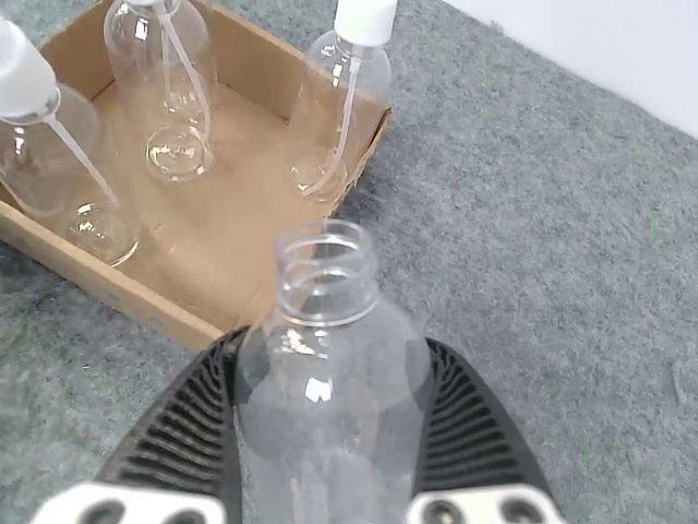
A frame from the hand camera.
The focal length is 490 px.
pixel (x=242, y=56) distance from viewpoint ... 341 mm
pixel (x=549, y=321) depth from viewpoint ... 354 mm
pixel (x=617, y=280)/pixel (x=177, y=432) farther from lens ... Pixel (x=617, y=280)
